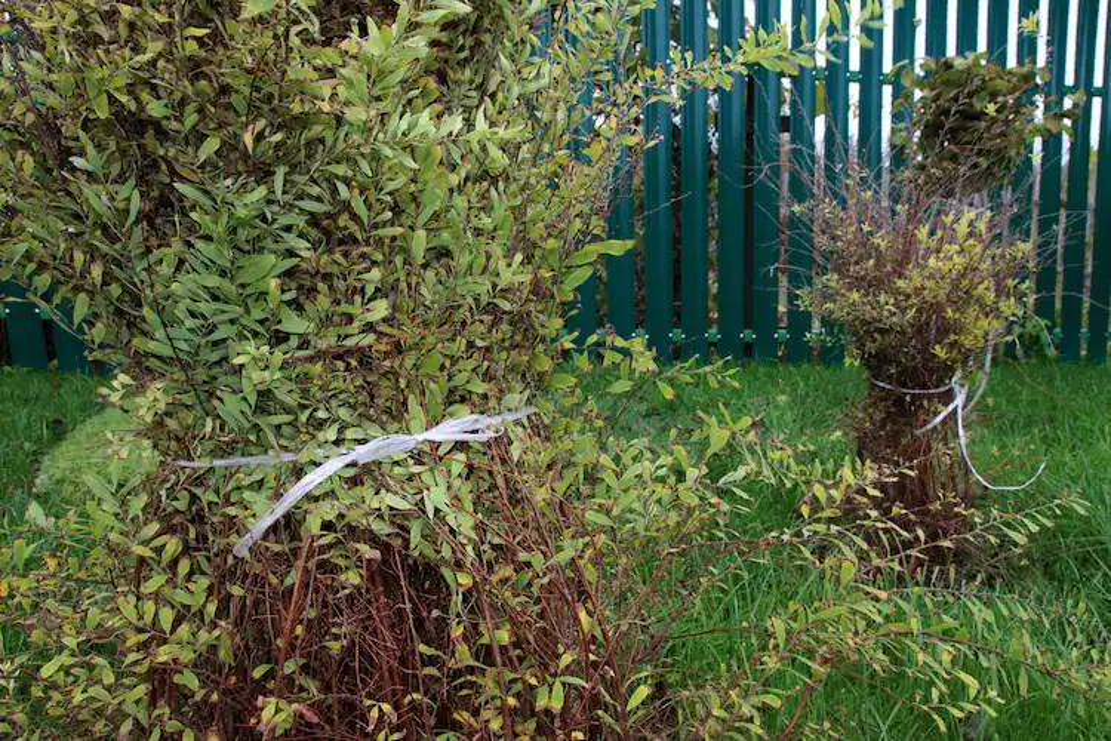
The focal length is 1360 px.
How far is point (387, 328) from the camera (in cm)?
198.7
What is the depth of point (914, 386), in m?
2.97
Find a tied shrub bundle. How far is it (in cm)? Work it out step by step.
Location: (933, 273)
Edges: (898, 517), (965, 60)
Apparent size = √((965 - 898)² + (517 - 60)²) = 462 px
True size ≈ 102.1 cm
Depth = focal length × true size / apparent size = 1360 × 102.1 / 462 = 300.6 cm
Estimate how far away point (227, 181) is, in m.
1.94
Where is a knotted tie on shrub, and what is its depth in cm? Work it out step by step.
Location: (360, 457)
Edges: (177, 463), (532, 406)
Apparent size = √((532 - 177)² + (463 - 406)²) = 360 px
True size ≈ 52.9 cm
Depth = focal length × true size / apparent size = 1360 × 52.9 / 360 = 199.8 cm
